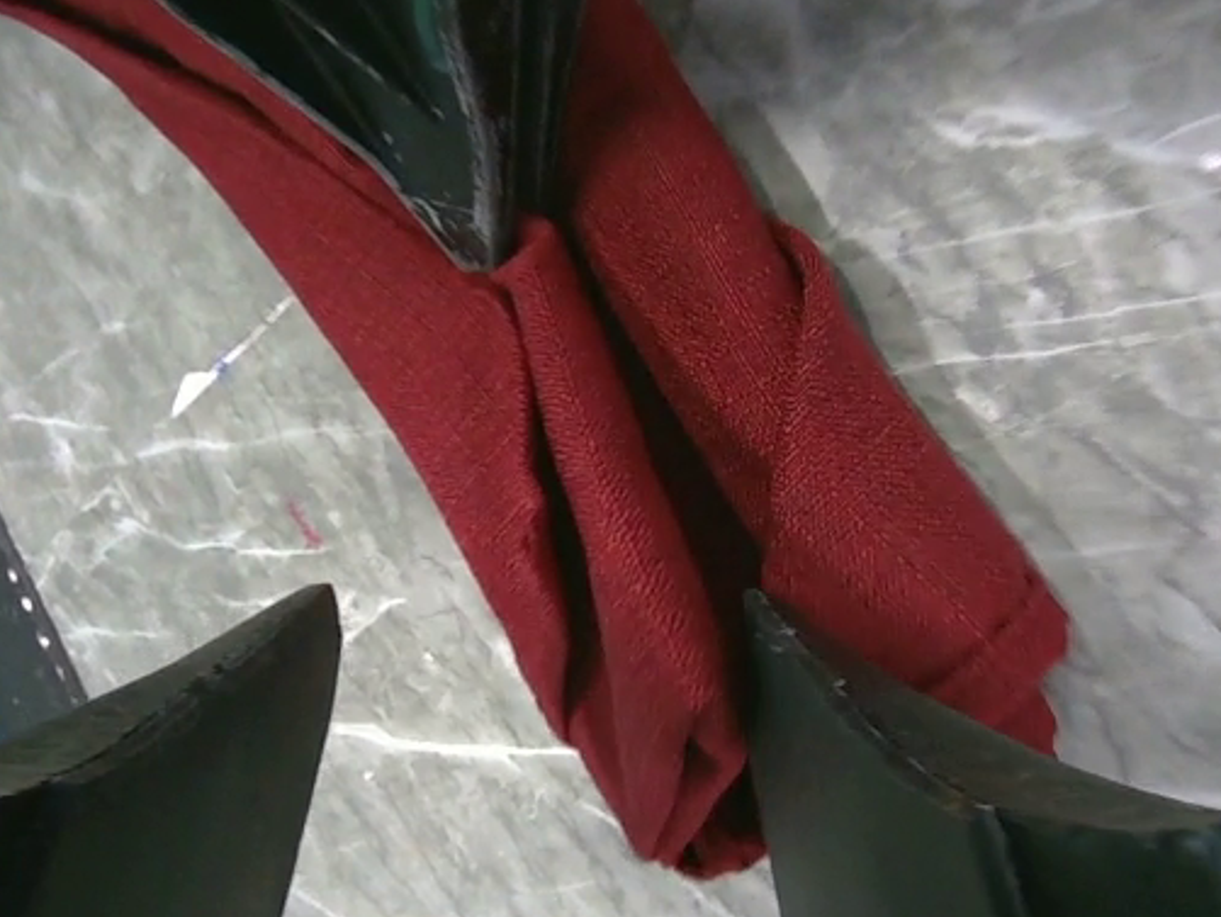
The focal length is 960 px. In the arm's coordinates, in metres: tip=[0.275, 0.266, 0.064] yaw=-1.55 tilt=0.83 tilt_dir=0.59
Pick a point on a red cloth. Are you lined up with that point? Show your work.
Red cloth: pixel (679, 439)
Where the gripper would land if lowered straight down: (672, 542)
Offset right in the image ≈ 0.008 m
Offset up in the image ≈ 0.023 m
Image right, in the arm's axes = (cos(yaw), sin(yaw)) = (cos(-1.55), sin(-1.55)) = (0.021, -1.000)
Image up, in the arm's axes = (-sin(yaw), cos(yaw)) = (1.000, 0.021)
Move = offset right · image right + offset up · image up = 0.008 · (0.021, -1.000) + 0.023 · (1.000, 0.021) = (0.023, -0.008) m
Target = tip + move = (0.275, 0.266) + (0.023, -0.008) = (0.298, 0.258) m
Length of the move = √(0.023² + (-0.008)²) = 0.024 m
Lined up (within 0.02 m)? 0.024 ≥ 0.02, so no
